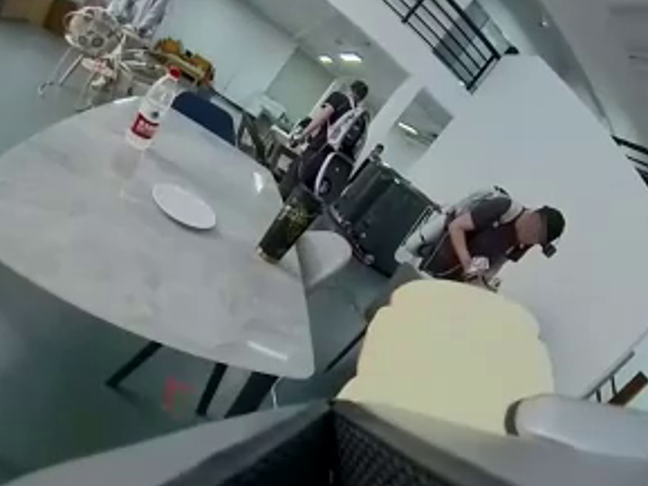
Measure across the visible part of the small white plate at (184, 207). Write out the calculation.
Real size ≈ 15.3 cm
Edge pixels: (154, 187), (212, 225)
Size in the image = √((212 − 154)² + (225 − 187)²) = 69 px
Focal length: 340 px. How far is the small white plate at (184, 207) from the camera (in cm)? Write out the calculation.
Depth = focal length × real size ÷ size in the image = 340 × 15.3 ÷ 69 = 75.4 cm
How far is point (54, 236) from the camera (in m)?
0.406
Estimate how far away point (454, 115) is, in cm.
490.4
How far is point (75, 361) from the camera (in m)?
0.942
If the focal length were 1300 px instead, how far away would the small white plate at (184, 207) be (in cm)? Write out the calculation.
Depth = focal length × real size ÷ size in the image = 1300 × 15.3 ÷ 69 = 288.3 cm
